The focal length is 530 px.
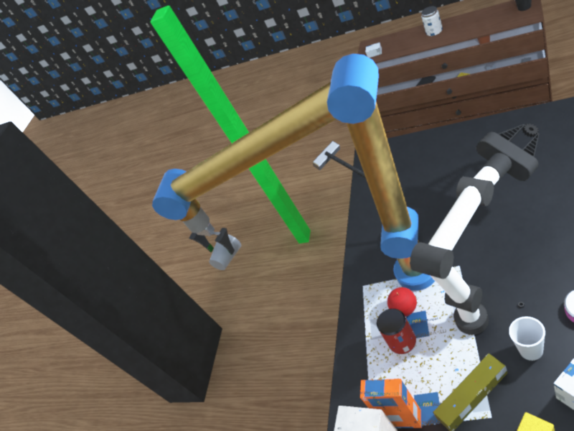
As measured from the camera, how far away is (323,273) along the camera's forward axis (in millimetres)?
2771

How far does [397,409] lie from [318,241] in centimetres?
180.0

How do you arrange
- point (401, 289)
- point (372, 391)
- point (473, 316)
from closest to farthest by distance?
point (372, 391) < point (473, 316) < point (401, 289)

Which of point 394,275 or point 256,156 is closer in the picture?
point 256,156

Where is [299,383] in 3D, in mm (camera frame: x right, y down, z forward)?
(57, 767, 2416)

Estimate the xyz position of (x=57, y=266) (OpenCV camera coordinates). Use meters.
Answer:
(-0.825, 0.185, 1.907)

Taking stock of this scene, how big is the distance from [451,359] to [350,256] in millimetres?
455

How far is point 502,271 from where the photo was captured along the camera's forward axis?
54.47 inches

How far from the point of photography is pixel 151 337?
90.39 inches

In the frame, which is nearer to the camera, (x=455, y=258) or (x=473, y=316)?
(x=473, y=316)

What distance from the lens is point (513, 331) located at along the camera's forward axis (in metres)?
1.198

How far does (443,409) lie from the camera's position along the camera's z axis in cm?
118.5

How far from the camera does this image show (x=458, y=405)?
3.860ft

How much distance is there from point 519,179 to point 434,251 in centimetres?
41.9

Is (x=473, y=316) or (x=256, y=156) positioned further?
(x=473, y=316)

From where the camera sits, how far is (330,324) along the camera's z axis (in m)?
2.551

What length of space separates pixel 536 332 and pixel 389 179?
48.4cm

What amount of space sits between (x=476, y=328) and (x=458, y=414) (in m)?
0.217

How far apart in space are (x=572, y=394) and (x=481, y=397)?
0.632ft

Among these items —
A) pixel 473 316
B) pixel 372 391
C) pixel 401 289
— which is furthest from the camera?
pixel 401 289

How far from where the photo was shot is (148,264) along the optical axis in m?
2.359

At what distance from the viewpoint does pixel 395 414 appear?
1.179 m

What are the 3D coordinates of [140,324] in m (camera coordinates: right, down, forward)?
(-0.622, 0.461, 2.248)
